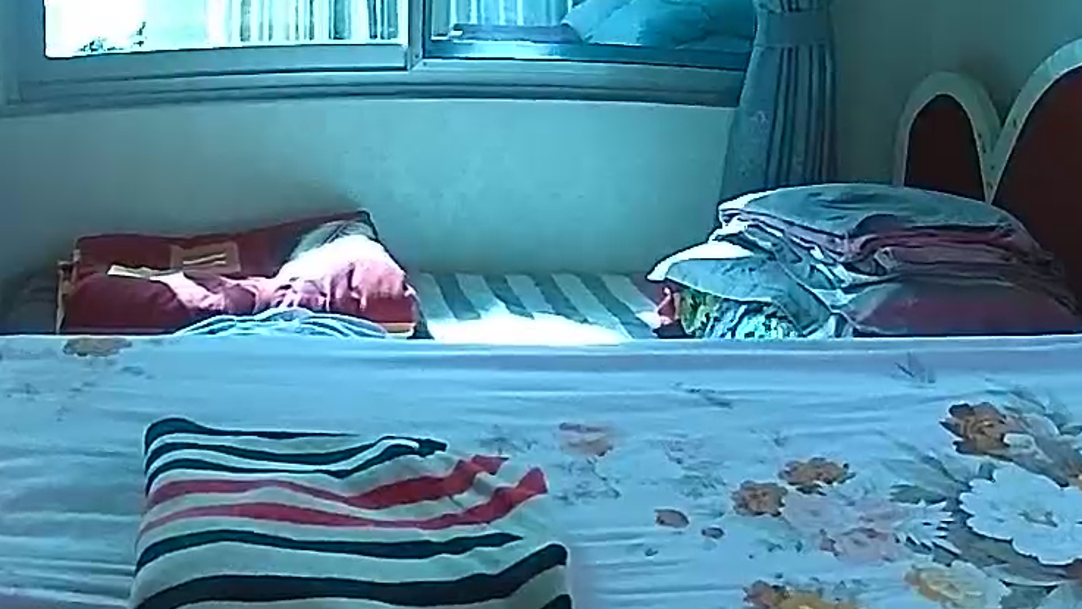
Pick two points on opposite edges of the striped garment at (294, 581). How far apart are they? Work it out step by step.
Actual span ≈ 21.5 cm
Opposite edges: (129, 581), (573, 581)
Span in the image = 573 - 129 = 444 px
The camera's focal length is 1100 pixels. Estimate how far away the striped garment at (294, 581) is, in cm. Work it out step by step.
Depth = focal length · actual span / span in the image = 1100 · 21.5 / 444 = 53.3 cm
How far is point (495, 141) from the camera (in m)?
2.299
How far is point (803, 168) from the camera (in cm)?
230.3
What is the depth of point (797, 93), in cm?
223.1
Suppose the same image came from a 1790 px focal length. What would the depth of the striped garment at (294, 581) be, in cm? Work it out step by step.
Depth = focal length · actual span / span in the image = 1790 · 21.5 / 444 = 86.7 cm
